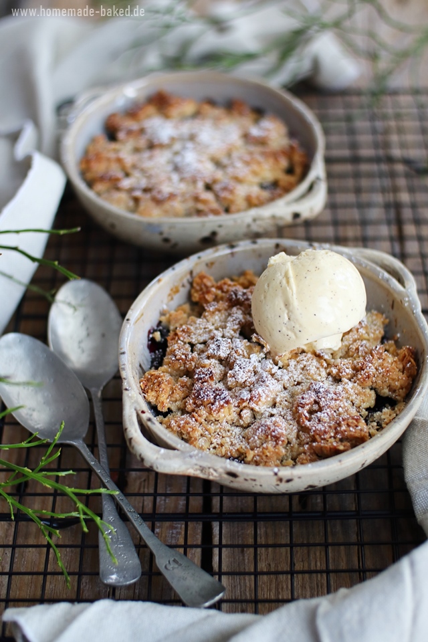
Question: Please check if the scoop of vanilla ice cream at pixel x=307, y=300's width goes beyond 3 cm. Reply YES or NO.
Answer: YES

